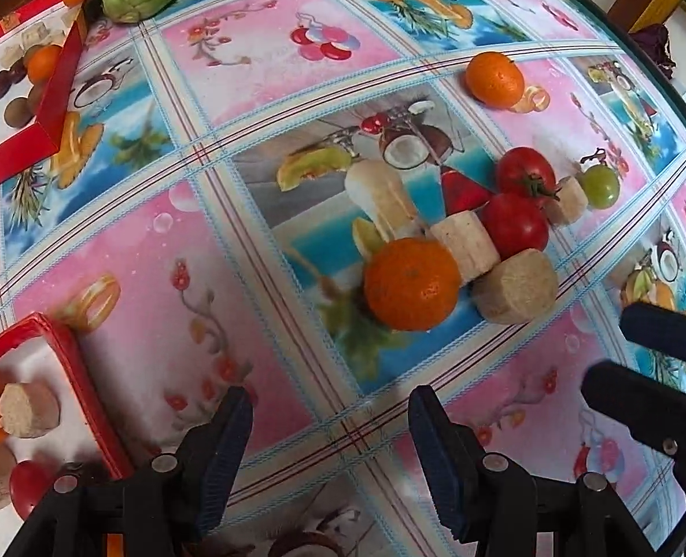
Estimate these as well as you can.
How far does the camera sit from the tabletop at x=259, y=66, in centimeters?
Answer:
18.2 centimeters.
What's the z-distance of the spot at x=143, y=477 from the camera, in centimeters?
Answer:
6.3 centimeters.
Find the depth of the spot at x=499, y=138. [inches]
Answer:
7.2 inches.
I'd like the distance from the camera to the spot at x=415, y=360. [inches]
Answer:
5.7 inches.
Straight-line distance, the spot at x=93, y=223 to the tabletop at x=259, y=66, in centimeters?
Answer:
12.9 centimeters.
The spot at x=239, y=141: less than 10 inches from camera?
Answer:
Yes.
